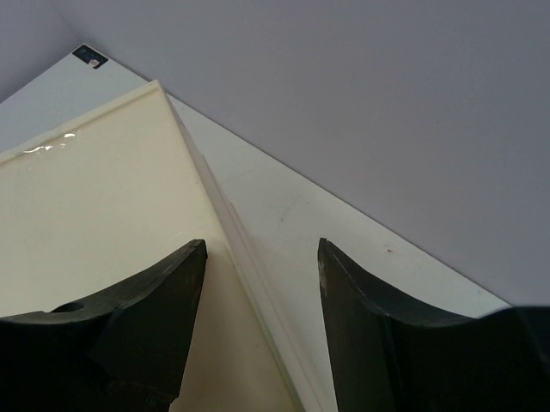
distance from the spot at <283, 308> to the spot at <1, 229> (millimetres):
265
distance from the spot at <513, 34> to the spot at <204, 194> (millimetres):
173
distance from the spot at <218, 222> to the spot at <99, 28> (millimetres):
635
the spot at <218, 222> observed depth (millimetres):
158
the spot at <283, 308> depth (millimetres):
371
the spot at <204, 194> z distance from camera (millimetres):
166
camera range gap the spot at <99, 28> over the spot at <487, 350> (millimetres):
569
